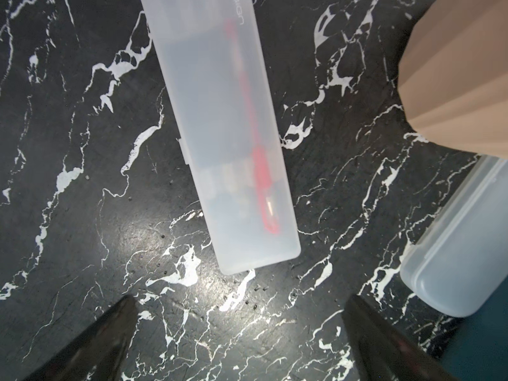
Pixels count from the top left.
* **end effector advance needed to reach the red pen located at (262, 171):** 3 in
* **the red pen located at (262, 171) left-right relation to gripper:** right
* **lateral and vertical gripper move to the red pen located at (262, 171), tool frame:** right: 1 in, up: 1 in
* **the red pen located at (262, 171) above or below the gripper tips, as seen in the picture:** above
